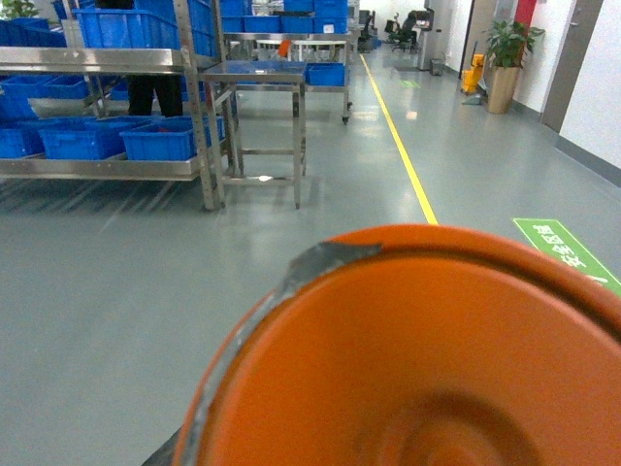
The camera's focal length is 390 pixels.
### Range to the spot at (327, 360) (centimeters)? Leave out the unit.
10.1

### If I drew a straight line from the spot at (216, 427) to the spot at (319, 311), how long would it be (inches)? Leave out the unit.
1.4

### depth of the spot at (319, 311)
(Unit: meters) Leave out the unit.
0.103

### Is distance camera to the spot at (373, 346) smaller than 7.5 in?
yep

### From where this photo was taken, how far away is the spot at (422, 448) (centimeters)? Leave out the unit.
9.6

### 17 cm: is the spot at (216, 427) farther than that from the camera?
nope

